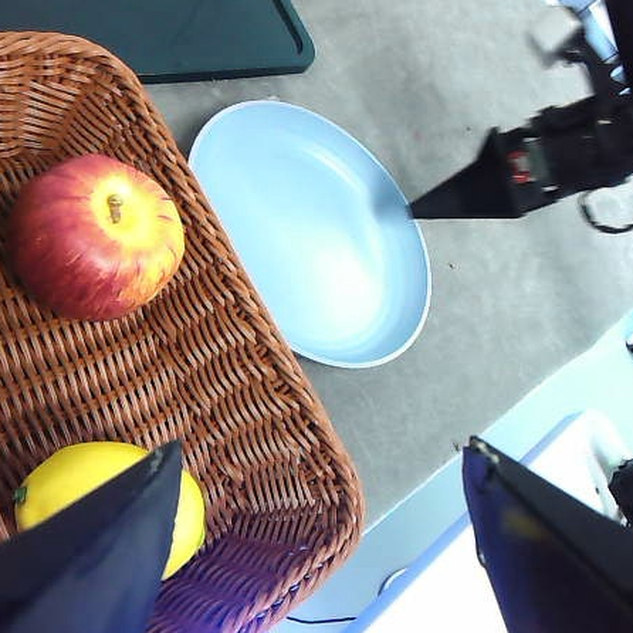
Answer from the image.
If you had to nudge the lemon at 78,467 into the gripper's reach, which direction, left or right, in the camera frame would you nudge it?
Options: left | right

right

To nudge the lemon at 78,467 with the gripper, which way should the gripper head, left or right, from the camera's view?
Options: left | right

left

